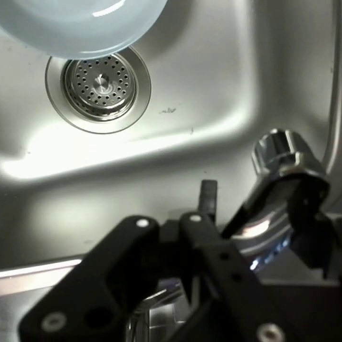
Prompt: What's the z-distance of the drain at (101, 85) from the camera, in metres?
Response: 0.424

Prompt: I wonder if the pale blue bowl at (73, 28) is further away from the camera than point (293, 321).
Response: yes

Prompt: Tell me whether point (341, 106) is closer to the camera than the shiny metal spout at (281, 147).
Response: no

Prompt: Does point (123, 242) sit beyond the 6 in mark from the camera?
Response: no

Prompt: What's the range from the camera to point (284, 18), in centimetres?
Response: 37.3

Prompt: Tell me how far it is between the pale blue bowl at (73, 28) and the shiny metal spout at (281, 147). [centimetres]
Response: 30.8

